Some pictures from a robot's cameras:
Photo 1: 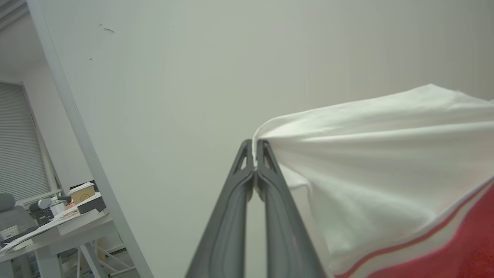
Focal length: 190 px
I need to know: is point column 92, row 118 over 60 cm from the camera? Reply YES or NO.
NO.
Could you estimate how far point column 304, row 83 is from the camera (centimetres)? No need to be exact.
Approximately 35 cm.
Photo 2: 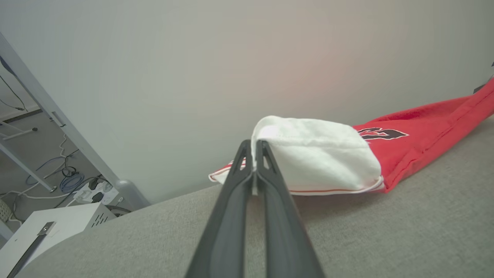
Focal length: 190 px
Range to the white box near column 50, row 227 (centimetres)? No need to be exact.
Approximately 49 cm.
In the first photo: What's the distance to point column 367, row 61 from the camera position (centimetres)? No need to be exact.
Approximately 34 cm.
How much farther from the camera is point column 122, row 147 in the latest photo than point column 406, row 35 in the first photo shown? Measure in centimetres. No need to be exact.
8 cm.
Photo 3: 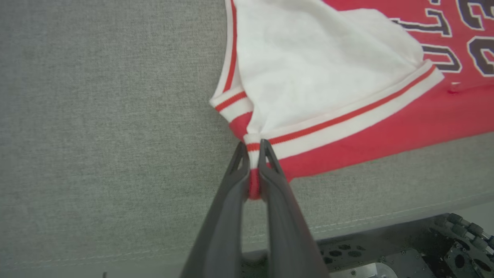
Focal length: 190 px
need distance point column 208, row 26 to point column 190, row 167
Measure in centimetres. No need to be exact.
Approximately 10 cm.
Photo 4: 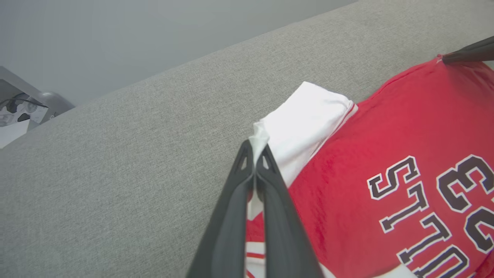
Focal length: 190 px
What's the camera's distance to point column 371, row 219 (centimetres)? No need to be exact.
Approximately 18 cm.
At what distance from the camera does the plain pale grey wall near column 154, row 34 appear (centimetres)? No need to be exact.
Approximately 44 cm.
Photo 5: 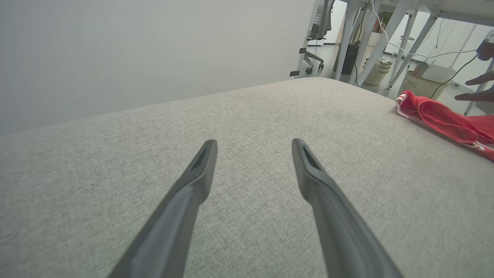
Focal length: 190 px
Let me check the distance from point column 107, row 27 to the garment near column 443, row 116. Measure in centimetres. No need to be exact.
Approximately 63 cm.
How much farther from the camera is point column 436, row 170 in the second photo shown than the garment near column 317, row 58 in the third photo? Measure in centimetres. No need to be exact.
7 cm.
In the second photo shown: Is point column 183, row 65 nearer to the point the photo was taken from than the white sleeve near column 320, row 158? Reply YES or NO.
NO.
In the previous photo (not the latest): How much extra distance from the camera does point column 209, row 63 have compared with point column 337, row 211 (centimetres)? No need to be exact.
Approximately 12 cm.
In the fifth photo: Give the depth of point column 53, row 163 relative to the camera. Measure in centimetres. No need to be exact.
Approximately 14 cm.
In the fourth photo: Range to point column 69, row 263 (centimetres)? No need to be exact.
Approximately 18 cm.
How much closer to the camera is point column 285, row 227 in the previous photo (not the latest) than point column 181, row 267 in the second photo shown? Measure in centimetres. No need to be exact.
11 cm.
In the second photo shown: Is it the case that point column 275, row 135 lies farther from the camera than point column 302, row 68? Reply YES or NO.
NO.
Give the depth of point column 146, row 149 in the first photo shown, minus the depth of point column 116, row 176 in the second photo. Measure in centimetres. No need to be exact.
-12 cm.
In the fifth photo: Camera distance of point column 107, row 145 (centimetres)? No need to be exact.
Approximately 17 cm.
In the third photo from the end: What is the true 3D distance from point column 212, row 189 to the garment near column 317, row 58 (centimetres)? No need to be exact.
Approximately 12 cm.
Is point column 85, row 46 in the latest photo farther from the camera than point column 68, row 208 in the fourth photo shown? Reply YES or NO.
YES.
